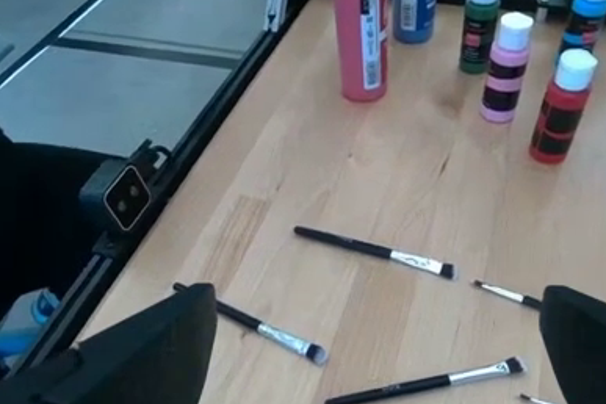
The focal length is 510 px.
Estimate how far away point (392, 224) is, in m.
0.427
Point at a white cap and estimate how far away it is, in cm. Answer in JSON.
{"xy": [577, 66], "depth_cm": 39.0}
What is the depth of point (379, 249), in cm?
40.7
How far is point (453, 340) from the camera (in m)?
0.358
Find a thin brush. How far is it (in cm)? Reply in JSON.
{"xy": [423, 263], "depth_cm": 39.7}
